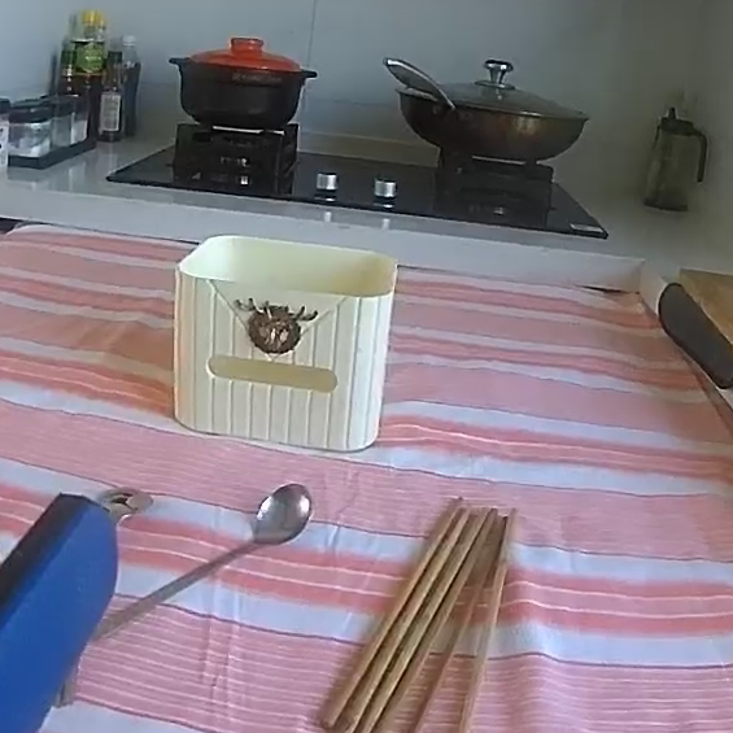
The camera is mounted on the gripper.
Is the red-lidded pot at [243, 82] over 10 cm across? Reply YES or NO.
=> YES.
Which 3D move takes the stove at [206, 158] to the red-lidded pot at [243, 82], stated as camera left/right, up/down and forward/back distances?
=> 6.4 cm to the right; 12.0 cm up; 2.3 cm back.
